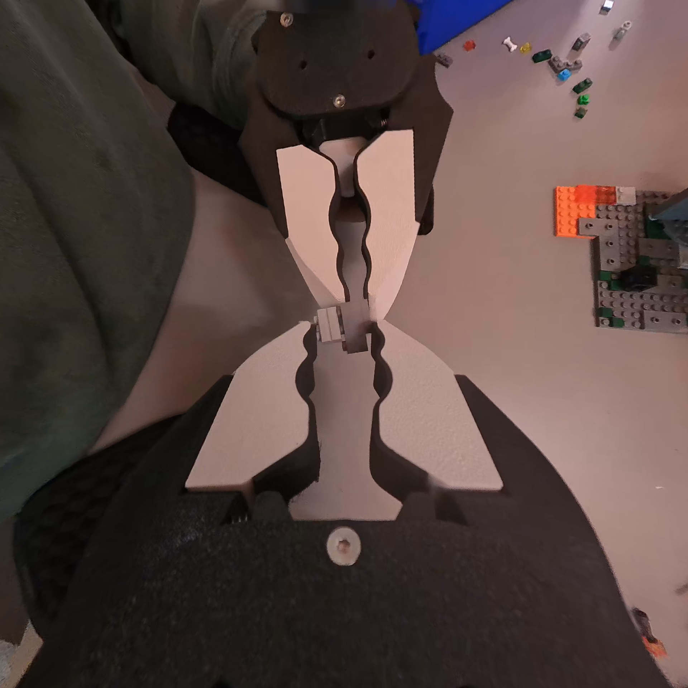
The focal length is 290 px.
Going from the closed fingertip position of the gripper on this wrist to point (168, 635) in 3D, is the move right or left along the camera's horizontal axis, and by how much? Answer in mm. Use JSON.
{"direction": "left", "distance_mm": 25}

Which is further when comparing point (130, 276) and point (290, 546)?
point (130, 276)

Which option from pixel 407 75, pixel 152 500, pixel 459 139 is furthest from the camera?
pixel 459 139

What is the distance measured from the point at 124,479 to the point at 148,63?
347 mm

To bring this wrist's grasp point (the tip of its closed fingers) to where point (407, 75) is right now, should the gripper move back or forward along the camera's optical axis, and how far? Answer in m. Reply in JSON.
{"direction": "back", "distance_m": 0.019}

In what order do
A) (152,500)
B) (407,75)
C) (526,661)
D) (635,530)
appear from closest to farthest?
(526,661), (152,500), (407,75), (635,530)

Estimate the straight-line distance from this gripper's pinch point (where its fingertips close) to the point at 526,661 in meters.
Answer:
0.12

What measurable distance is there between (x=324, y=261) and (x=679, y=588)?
0.34m

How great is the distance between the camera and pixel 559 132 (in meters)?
0.28

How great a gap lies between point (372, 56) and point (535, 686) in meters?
0.20

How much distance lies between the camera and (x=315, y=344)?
0.12 meters

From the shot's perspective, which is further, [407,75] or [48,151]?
[48,151]

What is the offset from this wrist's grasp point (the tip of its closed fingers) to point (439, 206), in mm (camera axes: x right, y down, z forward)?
(88, -119, 125)

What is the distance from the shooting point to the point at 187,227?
27.2cm

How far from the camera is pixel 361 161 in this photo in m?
0.13

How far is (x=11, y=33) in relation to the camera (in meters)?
0.15

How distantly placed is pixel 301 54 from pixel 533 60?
11.99 inches

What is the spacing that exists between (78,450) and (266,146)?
0.27m

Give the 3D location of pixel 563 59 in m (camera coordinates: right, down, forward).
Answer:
(0.219, -0.284, 0.288)

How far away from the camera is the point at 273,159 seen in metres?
0.14

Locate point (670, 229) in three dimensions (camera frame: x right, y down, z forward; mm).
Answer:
(276, -96, 244)

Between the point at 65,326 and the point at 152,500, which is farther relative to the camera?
the point at 65,326

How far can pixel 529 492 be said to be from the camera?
6.2 cm

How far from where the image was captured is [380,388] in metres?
0.10

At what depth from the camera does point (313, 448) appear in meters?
0.07

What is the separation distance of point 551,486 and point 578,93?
395 mm

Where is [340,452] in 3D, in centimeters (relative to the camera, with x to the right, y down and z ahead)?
(-0.2, 8.9, 23.6)
